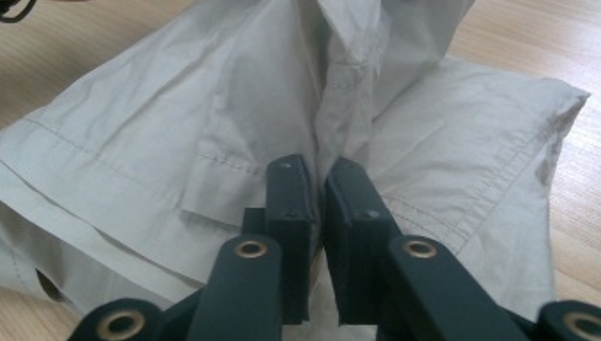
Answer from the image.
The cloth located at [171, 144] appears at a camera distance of 0.110 meters.
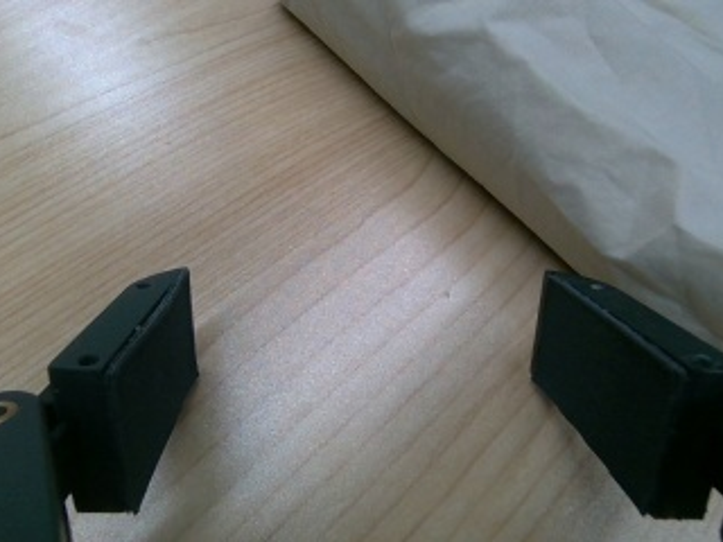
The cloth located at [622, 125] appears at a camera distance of 0.098 meters.
